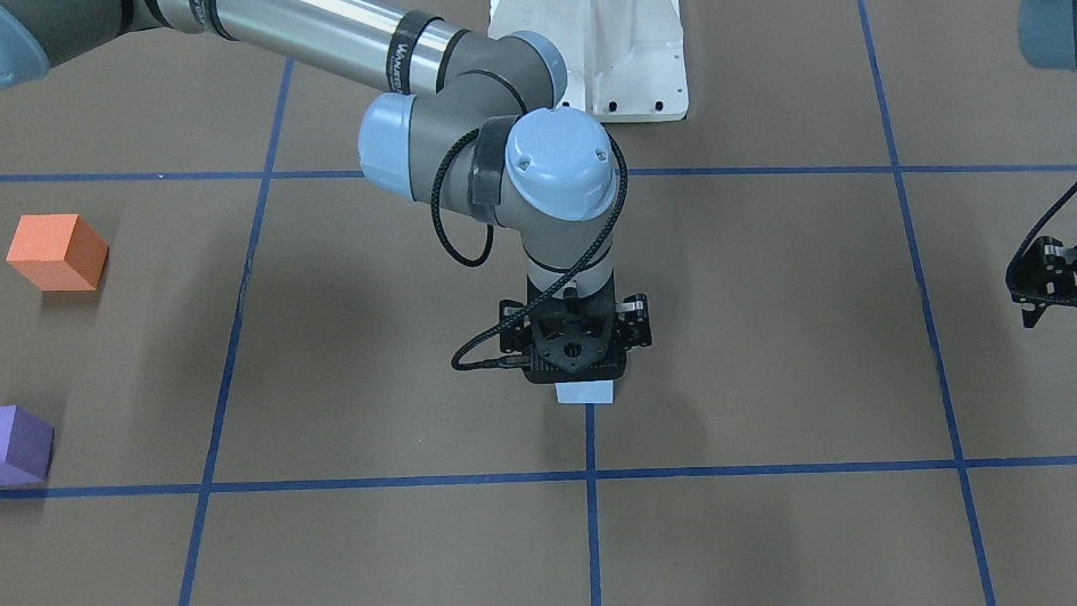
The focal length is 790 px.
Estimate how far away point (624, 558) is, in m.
0.800
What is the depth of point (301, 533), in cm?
79.5
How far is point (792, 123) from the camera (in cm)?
104.9
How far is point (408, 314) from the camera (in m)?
0.901
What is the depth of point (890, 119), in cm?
105.9
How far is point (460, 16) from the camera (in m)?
1.094
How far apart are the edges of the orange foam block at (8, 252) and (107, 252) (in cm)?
8.9
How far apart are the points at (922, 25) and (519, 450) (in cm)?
84.4
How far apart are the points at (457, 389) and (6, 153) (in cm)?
65.3
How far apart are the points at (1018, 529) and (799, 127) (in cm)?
56.9
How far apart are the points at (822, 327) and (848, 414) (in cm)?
11.0
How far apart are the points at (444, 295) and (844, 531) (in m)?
0.520
